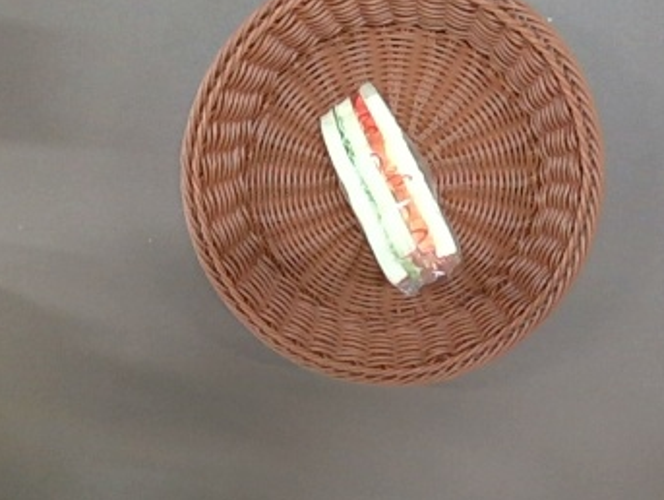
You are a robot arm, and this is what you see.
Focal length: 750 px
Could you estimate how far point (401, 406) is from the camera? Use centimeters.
I'd estimate 62.0 centimeters.
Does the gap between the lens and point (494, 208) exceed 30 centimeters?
yes
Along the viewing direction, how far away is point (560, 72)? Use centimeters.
Its depth is about 50.5 centimeters.
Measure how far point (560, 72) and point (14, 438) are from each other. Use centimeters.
Close to 53.4 centimeters.
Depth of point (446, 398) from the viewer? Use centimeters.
It's roughly 61.6 centimeters from the lens.
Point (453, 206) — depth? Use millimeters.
Looks like 571 millimeters.
